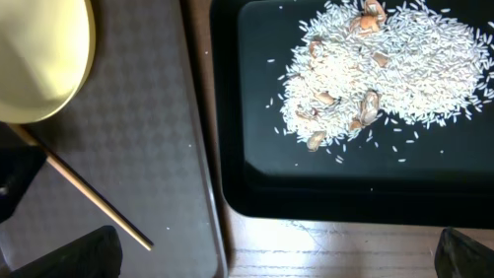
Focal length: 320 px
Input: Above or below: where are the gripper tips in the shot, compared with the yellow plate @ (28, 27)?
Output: Below
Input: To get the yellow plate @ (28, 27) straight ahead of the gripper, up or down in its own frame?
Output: Up
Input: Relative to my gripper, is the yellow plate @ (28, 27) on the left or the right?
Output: Left
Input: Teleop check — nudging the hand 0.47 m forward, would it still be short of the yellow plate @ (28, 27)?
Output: No
